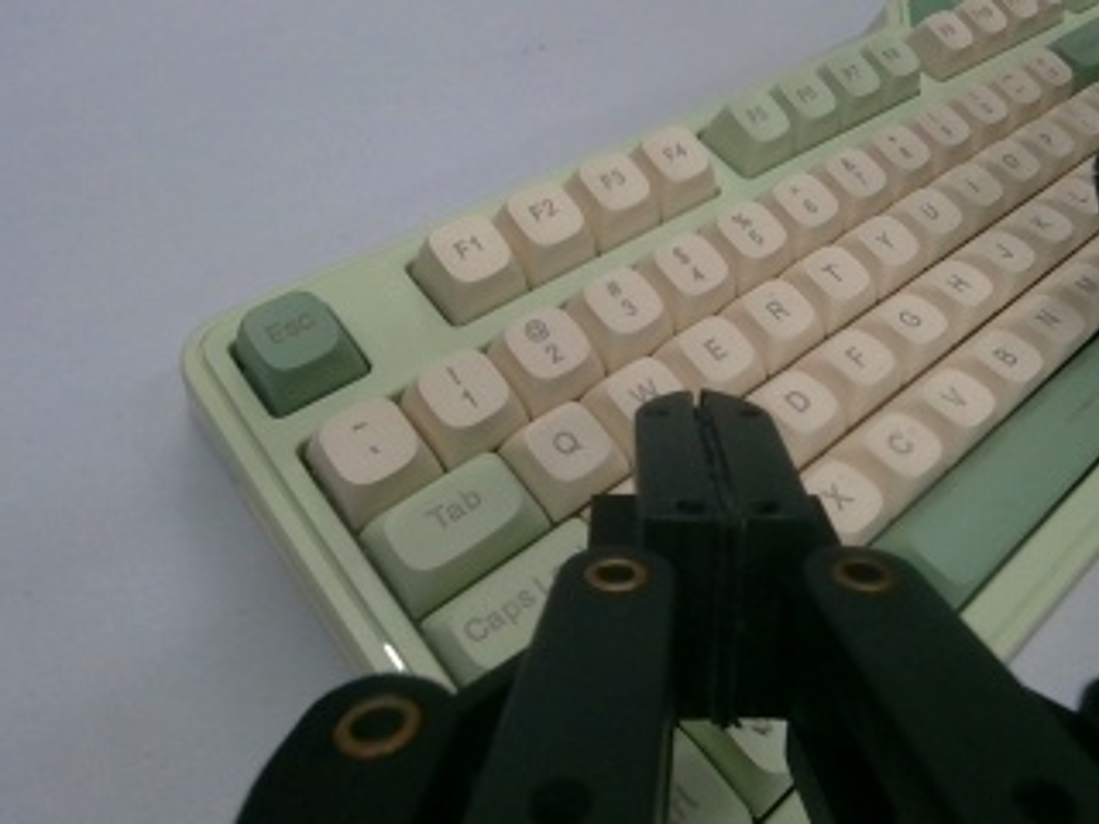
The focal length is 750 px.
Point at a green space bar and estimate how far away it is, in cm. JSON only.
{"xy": [973, 516], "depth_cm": 13.8}
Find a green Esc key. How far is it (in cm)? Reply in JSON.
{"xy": [297, 351], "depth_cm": 13.2}
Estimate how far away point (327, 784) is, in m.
0.052
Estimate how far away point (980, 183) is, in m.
0.193
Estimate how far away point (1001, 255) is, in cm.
17.9
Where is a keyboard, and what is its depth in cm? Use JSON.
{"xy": [829, 252], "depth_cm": 17.1}
